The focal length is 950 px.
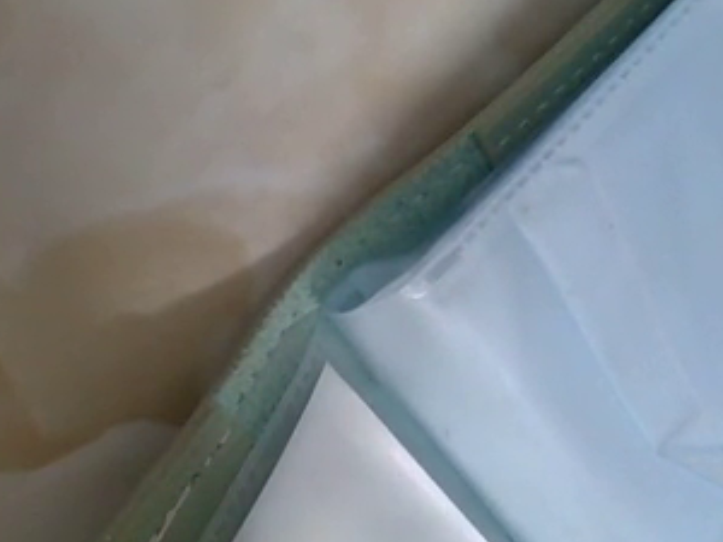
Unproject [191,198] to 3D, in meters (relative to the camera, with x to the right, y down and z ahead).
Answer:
(-0.018, -0.008, 0.099)

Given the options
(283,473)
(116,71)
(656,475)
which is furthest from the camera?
(656,475)

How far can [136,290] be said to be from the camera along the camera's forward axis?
99 millimetres

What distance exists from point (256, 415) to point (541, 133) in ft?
0.153

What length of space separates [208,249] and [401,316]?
24 mm

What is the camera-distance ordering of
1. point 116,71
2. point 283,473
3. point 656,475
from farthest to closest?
point 656,475 → point 283,473 → point 116,71

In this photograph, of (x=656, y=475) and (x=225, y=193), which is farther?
(x=656, y=475)

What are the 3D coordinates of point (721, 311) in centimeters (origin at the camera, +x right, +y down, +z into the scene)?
(5.1, 0.6, 13.7)

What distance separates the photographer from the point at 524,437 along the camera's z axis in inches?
4.93

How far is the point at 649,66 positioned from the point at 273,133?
0.046 metres

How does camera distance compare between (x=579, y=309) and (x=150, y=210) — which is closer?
(x=150, y=210)

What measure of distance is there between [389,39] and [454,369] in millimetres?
40

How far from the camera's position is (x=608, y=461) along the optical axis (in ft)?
0.441

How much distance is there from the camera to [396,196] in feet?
0.362

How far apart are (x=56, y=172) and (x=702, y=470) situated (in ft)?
0.344

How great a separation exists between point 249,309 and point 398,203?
0.021 meters

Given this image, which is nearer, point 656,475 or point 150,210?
point 150,210

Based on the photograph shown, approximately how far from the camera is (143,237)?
97mm

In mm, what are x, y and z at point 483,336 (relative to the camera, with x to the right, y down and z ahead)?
(15, 8, 116)

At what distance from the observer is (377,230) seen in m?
0.110

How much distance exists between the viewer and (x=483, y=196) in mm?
111

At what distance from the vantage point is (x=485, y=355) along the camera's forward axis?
11.7cm

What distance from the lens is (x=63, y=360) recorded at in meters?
0.096
